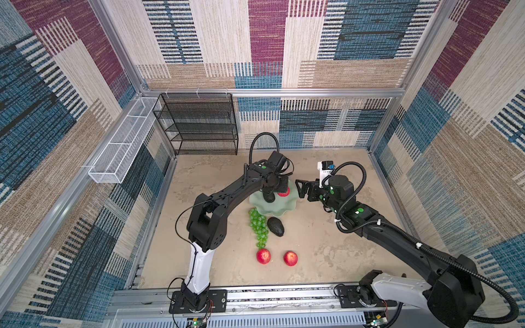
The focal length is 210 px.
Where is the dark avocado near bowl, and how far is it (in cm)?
(275, 224), 88.5 cm
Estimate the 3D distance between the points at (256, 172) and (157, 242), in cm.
58.9
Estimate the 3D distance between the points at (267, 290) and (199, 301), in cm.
25.8
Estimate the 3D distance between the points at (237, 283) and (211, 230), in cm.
39.0
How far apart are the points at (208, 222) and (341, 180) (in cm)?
38.7
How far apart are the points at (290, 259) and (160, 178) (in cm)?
81.0
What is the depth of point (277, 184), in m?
0.797
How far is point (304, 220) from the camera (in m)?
0.948
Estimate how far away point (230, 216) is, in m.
0.972
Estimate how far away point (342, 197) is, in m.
0.599
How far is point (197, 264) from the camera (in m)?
0.581
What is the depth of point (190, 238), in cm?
56.0
